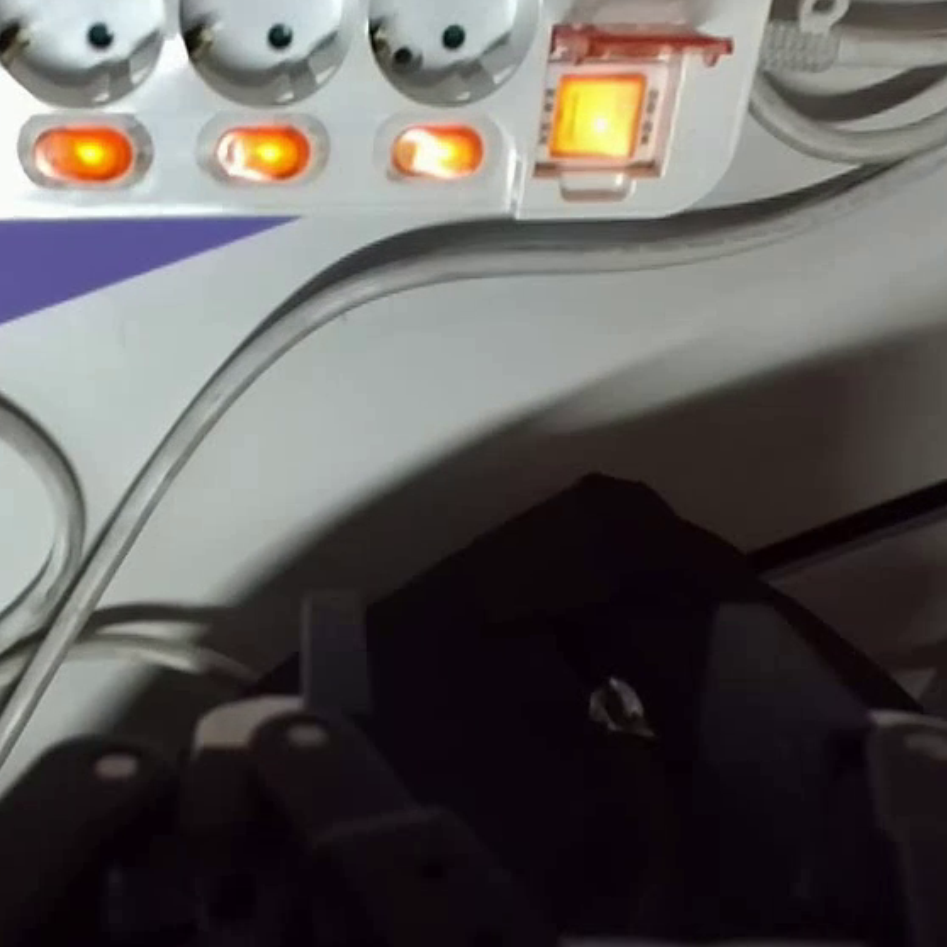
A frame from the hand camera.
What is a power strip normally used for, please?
Powering several electrical devices from one outlet.

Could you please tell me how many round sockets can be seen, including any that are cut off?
Three round sockets can be seen.

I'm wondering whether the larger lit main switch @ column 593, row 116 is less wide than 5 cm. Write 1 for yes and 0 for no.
1

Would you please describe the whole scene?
A white power strip with glowing orange switches lies along the top of a pale surface, next to a purple patch. Grey cables curve across the surface. The lower part of the view is filled by the dark gripper and its shadow.

